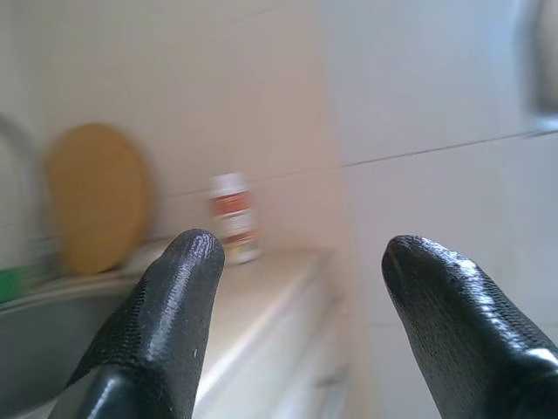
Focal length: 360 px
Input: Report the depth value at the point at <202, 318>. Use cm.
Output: The camera sees the point at <202, 318> at a depth of 7.9 cm.
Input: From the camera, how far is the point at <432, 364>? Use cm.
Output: The range from the camera to the point at <432, 364> is 7.4 cm.
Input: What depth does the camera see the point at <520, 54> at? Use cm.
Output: The distance between the lens and the point at <520, 54> is 40.3 cm.
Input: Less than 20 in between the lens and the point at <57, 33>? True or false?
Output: false
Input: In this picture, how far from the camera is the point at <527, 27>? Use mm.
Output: In camera coordinates, the point at <527, 27> has a depth of 399 mm.
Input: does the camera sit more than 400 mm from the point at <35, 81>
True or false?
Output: true
